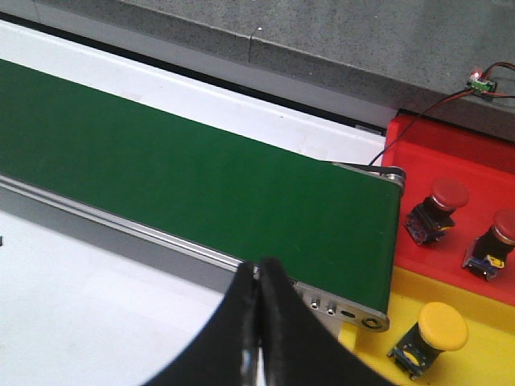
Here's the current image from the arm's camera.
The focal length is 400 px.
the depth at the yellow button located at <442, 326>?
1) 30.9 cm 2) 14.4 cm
1
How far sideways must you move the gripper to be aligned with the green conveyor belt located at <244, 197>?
left by 1.5 cm
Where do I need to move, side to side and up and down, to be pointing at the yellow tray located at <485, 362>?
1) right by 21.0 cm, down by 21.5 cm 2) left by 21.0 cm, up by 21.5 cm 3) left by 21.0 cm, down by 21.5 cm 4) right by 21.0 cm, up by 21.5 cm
1
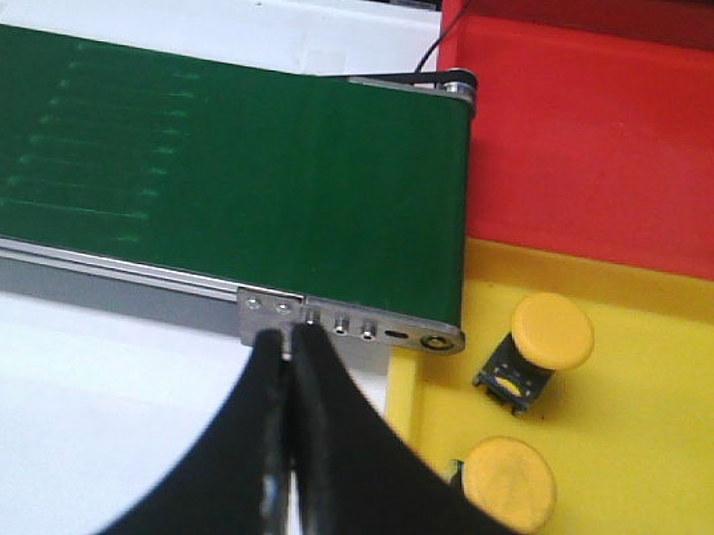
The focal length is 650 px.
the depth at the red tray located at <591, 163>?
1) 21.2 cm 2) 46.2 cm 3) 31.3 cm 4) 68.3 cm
2
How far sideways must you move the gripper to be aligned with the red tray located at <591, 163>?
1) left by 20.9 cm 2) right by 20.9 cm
2
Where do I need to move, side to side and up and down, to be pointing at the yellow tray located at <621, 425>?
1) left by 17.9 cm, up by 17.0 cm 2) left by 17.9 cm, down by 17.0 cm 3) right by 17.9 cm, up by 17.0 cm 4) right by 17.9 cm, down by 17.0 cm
4
